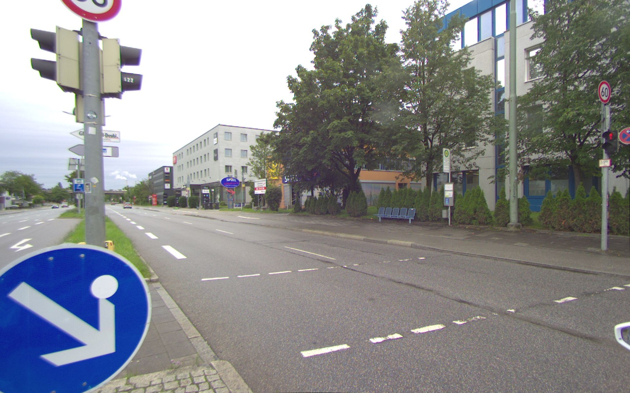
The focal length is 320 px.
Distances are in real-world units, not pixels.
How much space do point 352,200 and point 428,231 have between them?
27.4ft

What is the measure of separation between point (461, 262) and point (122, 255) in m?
7.89

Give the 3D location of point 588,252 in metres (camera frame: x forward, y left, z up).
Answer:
(8.41, -7.06, -1.35)

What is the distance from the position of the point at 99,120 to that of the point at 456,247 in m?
9.56

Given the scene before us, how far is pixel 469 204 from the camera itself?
14543 millimetres

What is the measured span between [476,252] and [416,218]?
7.97 m

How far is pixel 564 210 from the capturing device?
38.0 ft

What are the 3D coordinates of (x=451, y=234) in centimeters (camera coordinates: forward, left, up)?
(1223, -506, -129)

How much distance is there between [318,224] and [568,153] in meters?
11.5

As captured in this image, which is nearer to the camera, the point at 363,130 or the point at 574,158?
the point at 574,158

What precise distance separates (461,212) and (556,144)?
14.4ft

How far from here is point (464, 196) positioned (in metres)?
14.9

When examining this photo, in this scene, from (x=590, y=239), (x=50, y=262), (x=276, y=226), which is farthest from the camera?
(x=276, y=226)

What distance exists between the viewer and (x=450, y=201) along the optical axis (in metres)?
15.3

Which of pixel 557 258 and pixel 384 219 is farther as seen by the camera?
pixel 384 219

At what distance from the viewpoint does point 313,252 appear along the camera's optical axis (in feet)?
30.8

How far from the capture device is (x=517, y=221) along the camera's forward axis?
12.8 meters

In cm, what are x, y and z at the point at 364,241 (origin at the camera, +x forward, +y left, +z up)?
(1185, -172, -150)

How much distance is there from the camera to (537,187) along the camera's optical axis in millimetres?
20435

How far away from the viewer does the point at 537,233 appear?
37.0 ft

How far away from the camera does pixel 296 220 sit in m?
20.1

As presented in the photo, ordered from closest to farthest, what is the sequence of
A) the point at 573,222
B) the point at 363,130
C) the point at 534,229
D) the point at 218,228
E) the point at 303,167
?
1. the point at 573,222
2. the point at 534,229
3. the point at 218,228
4. the point at 363,130
5. the point at 303,167

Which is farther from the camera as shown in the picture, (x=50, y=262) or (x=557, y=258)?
(x=557, y=258)
